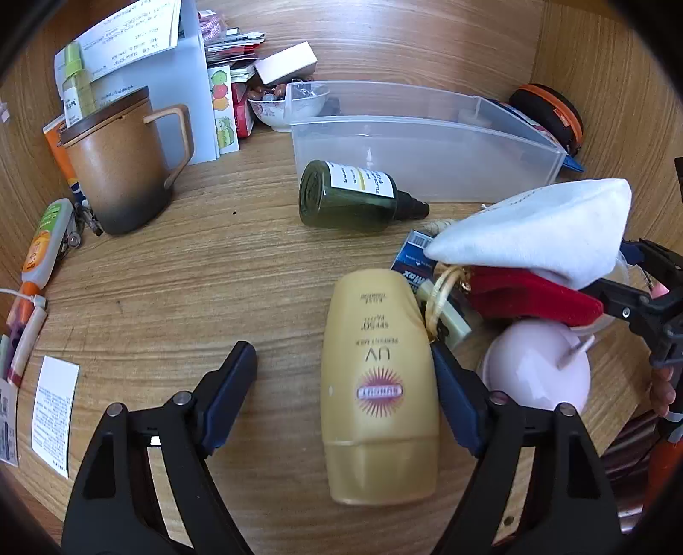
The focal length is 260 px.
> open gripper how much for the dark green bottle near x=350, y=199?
0.038 meters
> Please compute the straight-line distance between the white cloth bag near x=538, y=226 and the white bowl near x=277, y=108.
0.287 meters
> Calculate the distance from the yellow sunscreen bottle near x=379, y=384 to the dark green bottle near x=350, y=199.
0.098 meters
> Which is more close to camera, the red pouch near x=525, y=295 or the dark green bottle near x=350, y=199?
the red pouch
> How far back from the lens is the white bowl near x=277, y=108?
0.252 meters
